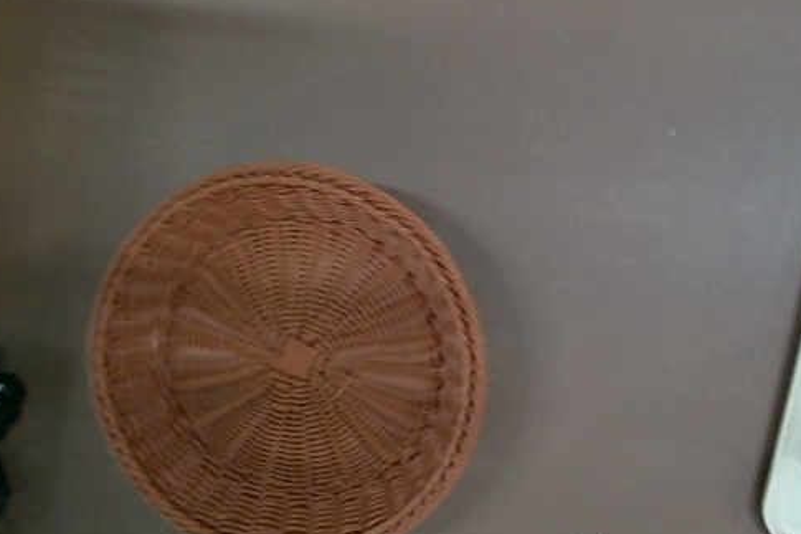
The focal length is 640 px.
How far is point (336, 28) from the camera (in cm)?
48.7
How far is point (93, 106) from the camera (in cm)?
50.5
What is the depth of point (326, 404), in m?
0.500
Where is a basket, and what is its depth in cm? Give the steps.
Position in the image: (288, 367)
Opposite edges: (90, 364), (486, 364)
Apparent size = 486 - 90 = 396 px
True size ~ 28.8 cm
Distance from the camera = focal length * true size / apparent size = 640 * 28.8 / 396 = 46.5 cm
